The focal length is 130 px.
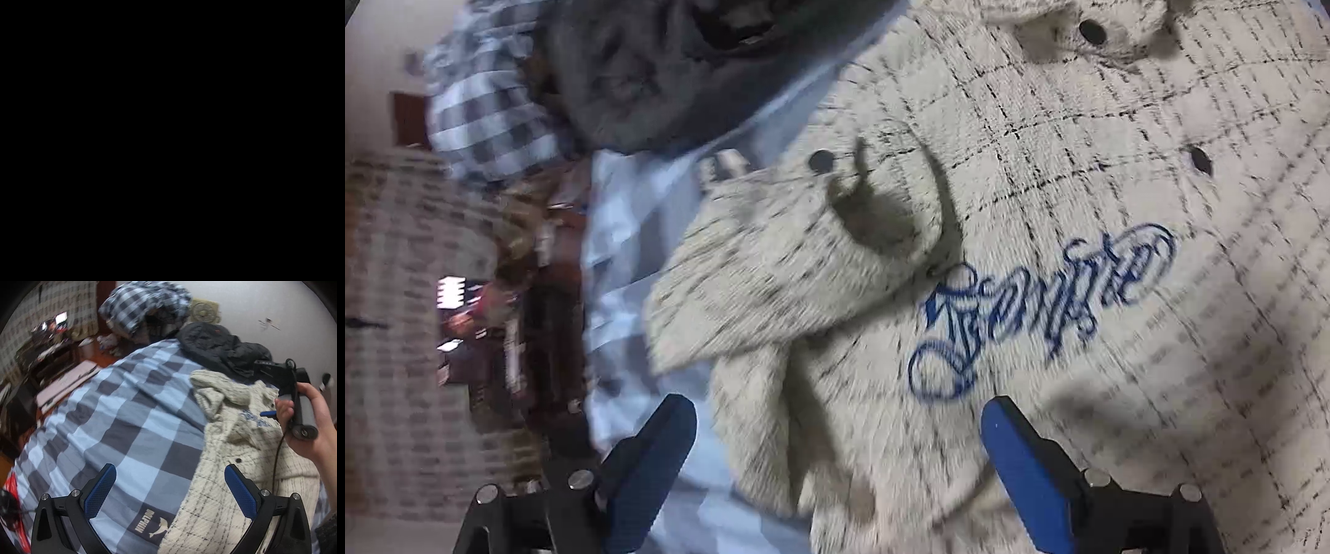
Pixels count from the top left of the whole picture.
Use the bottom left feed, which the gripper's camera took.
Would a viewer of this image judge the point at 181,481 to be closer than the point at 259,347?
Yes

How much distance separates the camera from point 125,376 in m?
0.427

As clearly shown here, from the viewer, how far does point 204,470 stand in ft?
0.780

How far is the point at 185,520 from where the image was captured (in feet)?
0.602

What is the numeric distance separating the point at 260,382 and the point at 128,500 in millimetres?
651

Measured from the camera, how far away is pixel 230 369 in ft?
1.637

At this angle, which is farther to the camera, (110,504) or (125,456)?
(125,456)

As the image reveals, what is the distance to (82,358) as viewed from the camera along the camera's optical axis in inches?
55.25

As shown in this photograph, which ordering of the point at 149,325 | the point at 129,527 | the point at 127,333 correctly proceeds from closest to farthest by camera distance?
the point at 129,527, the point at 127,333, the point at 149,325

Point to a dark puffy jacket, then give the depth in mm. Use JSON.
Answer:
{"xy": [221, 345], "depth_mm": 571}

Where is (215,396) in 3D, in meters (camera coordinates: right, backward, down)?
(0.121, -0.337, -0.081)

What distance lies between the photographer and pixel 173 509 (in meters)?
0.210

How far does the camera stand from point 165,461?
0.885ft

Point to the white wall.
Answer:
[273, 312]

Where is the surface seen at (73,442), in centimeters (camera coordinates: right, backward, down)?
(-24.4, -25.7, 4.1)

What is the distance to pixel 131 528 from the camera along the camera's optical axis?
0.176m

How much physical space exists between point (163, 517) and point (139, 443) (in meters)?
0.172

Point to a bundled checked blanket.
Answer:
(145,306)

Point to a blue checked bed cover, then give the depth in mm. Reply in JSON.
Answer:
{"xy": [117, 415], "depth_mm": 326}

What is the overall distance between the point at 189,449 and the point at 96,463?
8.19 inches

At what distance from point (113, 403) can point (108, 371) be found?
0.219 meters
